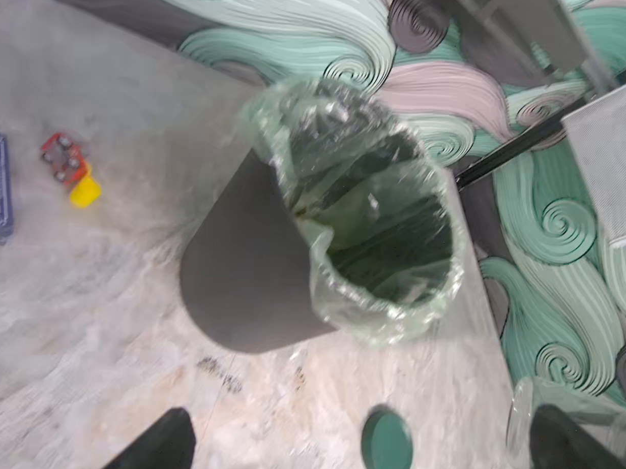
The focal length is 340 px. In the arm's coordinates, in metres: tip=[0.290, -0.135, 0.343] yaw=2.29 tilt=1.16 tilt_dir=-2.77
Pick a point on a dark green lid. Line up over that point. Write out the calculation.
Dark green lid: pixel (386, 439)
Spot straight below the gripper: (136, 445)
Error right in the picture ≈ 0.298 m
Error up in the picture ≈ 0.011 m
Picture right, in the arm's axes = (cos(yaw), sin(yaw)) = (cos(2.29), sin(2.29)) = (-0.659, 0.752)
Picture up, in the arm's axes = (-sin(yaw), cos(yaw)) = (-0.752, -0.659)
Move = error right · picture right + error up · picture up = 0.298 · (-0.659, 0.752) + 0.011 · (-0.752, -0.659) = (-0.205, 0.217) m
Target = tip + move = (0.290, -0.135) + (-0.205, 0.217) = (0.085, 0.082) m
Length of the move = √((-0.205)² + 0.217²) = 0.299 m
Lined up before the move (within 0.02 m)? 0.299 ≥ 0.02, so no
